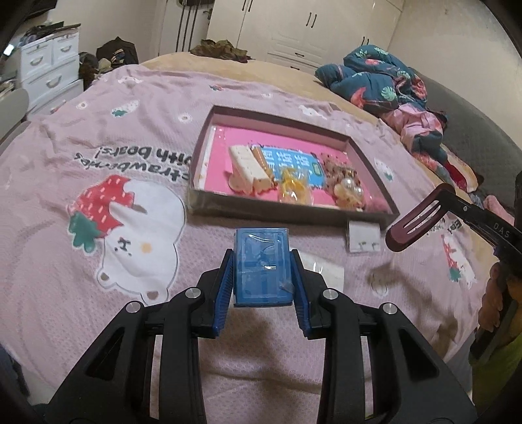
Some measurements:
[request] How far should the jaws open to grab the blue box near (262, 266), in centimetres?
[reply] My estimate is 3 cm.
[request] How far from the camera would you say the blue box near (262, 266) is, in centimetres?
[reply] Its depth is about 10 cm.
